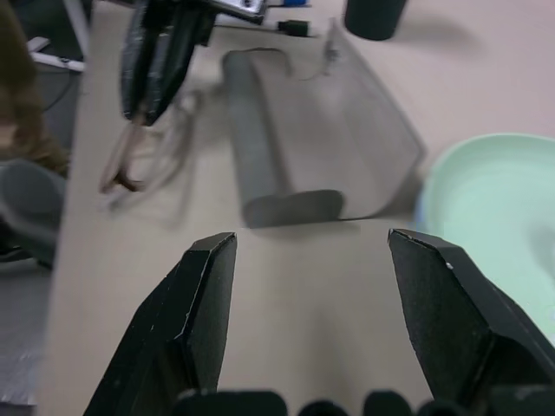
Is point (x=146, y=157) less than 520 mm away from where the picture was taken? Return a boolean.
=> True
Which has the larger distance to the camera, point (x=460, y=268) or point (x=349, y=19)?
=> Between point (x=460, y=268) and point (x=349, y=19), the one lying at greater depth is point (x=349, y=19).
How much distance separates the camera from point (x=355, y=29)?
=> Point (x=355, y=29) sits 341 mm from the camera.
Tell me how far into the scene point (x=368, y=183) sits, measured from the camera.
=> In this image, the depth of point (x=368, y=183) is roughly 215 mm.
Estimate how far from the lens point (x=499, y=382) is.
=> Point (x=499, y=382) is at a depth of 62 mm.
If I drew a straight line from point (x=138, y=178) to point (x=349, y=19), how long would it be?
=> The estimated distance from point (x=349, y=19) to point (x=138, y=178) is 271 mm.
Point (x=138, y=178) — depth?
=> The distance between the camera and point (x=138, y=178) comes out to 201 mm.
